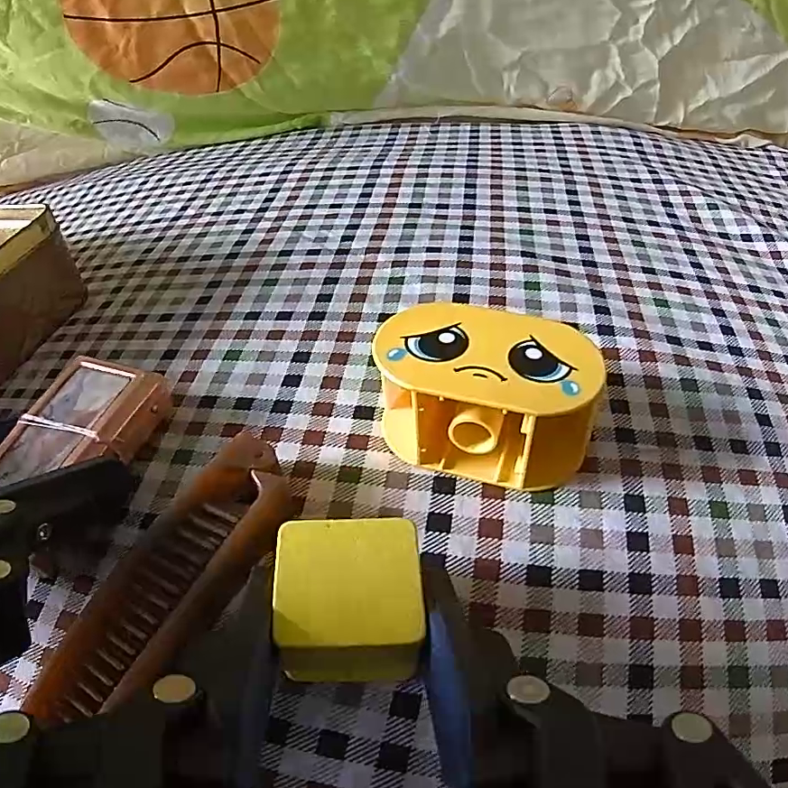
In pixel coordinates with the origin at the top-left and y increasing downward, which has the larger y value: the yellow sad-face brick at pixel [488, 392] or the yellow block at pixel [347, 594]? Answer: The yellow block
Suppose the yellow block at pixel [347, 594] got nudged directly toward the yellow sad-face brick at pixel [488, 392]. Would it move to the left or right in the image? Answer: Right
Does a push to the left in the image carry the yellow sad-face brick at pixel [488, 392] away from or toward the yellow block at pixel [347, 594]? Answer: Toward
